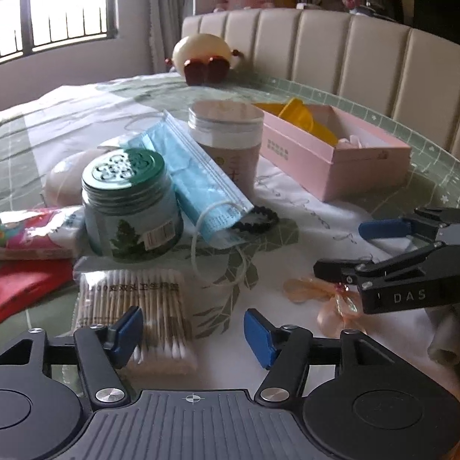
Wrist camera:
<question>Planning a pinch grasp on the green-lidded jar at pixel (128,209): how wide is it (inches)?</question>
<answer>2.8</answer>
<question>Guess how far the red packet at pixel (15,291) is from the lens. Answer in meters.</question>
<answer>0.187</answer>
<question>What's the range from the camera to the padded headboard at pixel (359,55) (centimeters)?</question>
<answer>53.4</answer>
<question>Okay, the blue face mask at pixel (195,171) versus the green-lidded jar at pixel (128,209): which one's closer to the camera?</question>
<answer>green-lidded jar</answer>
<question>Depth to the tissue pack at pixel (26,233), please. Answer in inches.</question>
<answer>8.4</answer>
